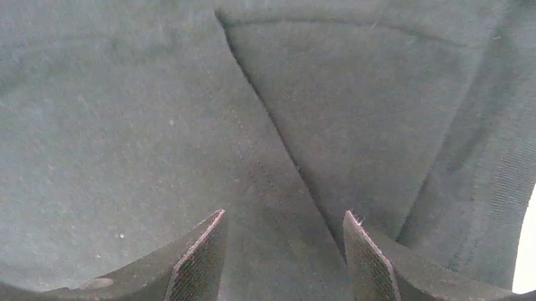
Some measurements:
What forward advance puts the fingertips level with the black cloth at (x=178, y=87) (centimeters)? 5.6 cm
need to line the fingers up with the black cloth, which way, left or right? Left
